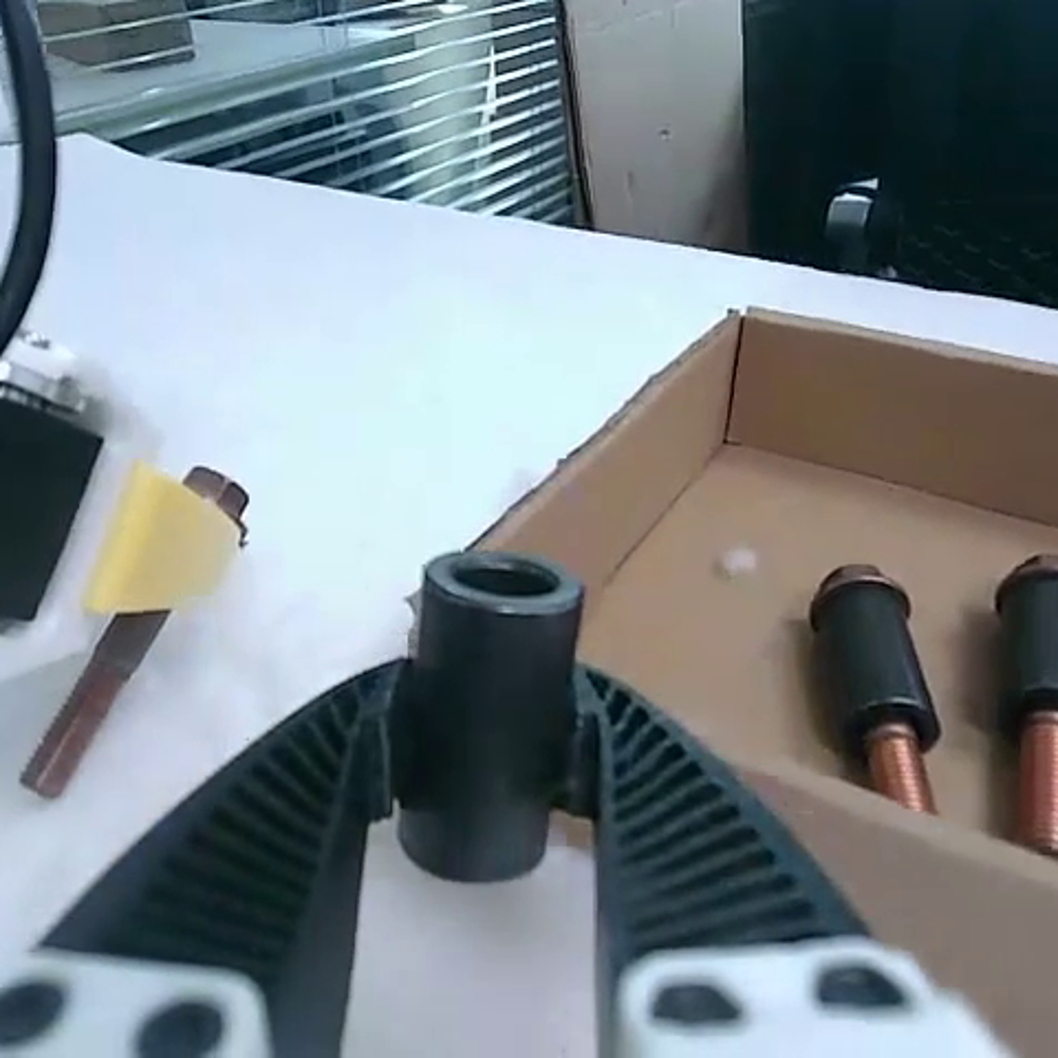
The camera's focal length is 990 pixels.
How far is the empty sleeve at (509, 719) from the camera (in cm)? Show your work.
Physical size: about 2.2 cm
Opposite edges: (395, 709), (575, 726)
Apparent size = sqrt((575 - 395)^2 + (726 - 709)^2) = 181 px
Distance from the camera = focal length * physical size / apparent size = 990 * 2.2 / 181 = 12.0 cm
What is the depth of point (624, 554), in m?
0.245
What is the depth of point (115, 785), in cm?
20.9
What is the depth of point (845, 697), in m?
0.189
